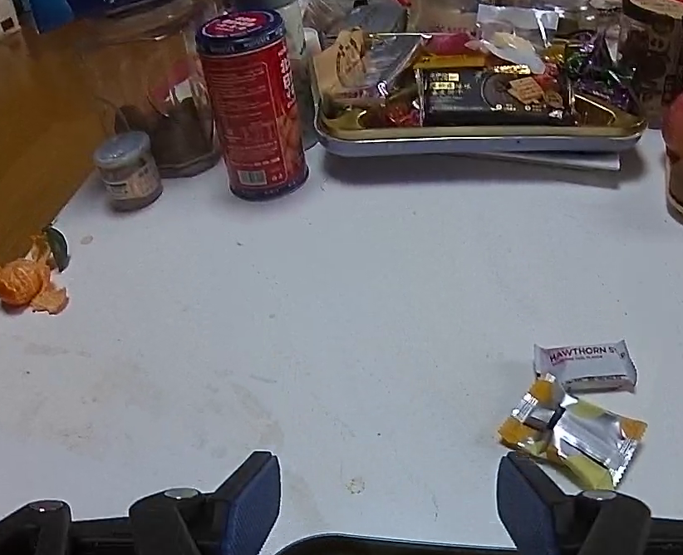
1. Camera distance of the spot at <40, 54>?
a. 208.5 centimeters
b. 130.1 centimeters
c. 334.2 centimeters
a
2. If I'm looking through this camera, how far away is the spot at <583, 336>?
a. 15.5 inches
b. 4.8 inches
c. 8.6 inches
a
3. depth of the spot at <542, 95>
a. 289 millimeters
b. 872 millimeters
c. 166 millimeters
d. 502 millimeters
d
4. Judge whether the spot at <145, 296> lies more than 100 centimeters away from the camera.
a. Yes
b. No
b
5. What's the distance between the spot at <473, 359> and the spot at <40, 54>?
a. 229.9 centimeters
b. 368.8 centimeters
a
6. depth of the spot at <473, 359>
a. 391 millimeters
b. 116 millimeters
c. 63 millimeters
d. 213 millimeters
a
